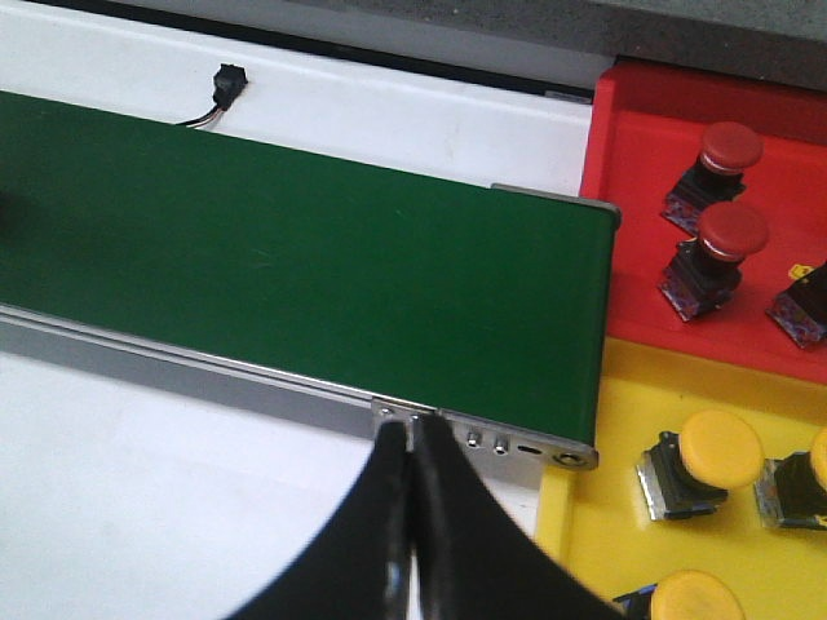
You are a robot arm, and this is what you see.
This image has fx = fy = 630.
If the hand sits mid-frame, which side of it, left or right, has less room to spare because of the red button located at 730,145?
right
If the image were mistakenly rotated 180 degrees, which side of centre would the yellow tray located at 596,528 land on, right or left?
left
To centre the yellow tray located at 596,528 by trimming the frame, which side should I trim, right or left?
left
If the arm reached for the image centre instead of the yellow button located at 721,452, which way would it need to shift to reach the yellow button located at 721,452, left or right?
right
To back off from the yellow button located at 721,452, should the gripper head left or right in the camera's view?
left
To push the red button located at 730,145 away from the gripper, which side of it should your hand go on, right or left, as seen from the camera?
left
